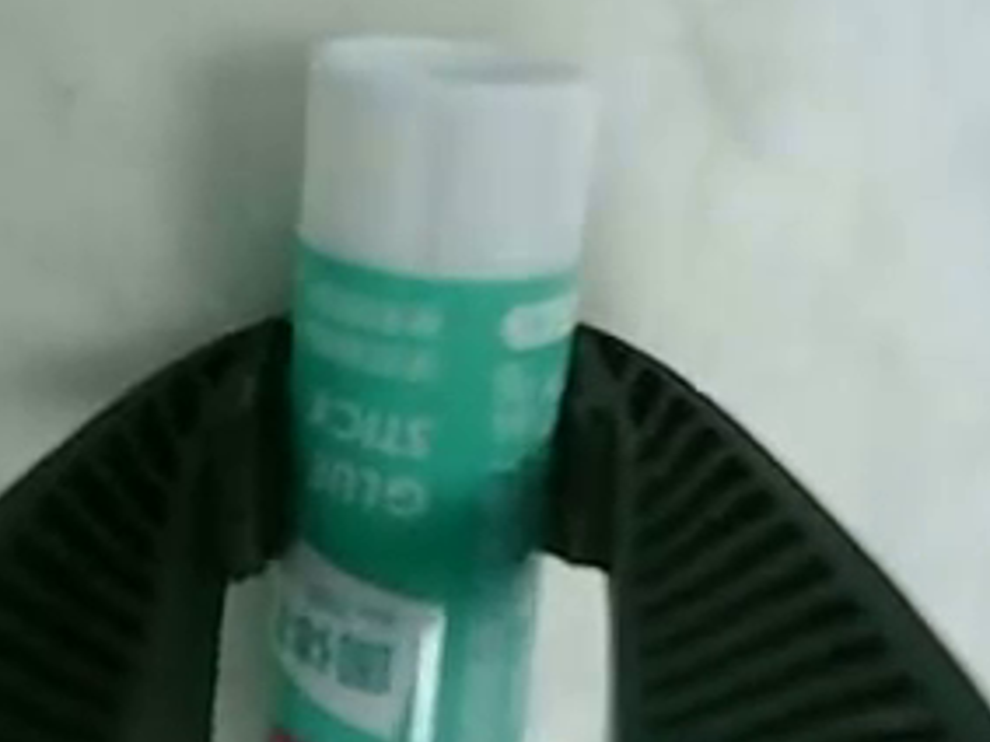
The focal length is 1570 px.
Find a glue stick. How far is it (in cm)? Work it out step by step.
Pixel: (449, 208)
Opposite edges: (294, 520), (535, 537)
Size in pixels = √((535 - 294)² + (537 - 520)²) = 242 px
True size ≈ 2.0 cm
Distance = focal length × true size / size in pixels = 1570 × 2.0 / 242 = 13.0 cm
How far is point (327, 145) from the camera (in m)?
0.123
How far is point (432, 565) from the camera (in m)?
0.128
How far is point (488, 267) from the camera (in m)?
0.122
